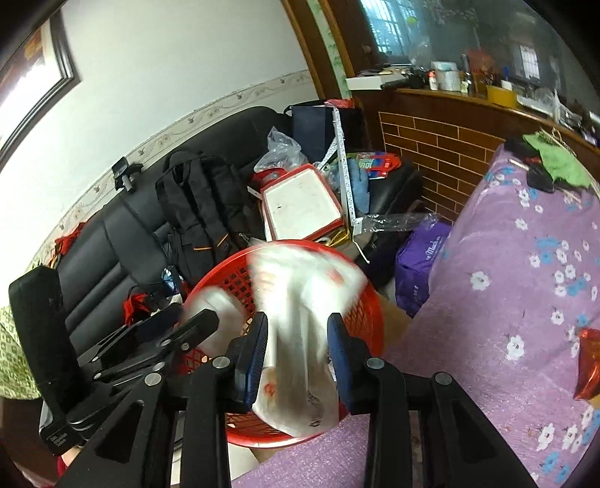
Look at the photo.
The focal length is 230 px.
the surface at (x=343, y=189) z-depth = 29.0 inches
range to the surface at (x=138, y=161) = 33.9 inches
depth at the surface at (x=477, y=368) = 5.1 inches
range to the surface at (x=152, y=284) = 32.7 inches
